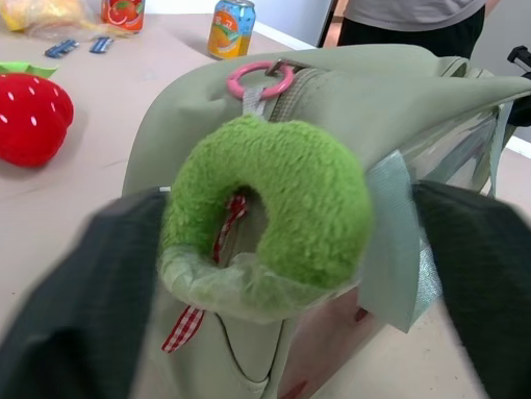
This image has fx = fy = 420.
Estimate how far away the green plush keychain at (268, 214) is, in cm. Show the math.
True size ≈ 4.9 cm
Endpoints: (246, 320), (289, 122)
Size in the image = √((289 − 246)² + (320 − 122)²) = 203 px
Distance = focal length × true size ÷ size in the image = 420 × 4.9 ÷ 203 = 10.1 cm
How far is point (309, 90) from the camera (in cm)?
14.1
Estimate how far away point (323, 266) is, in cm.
8.8
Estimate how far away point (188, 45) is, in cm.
70.1
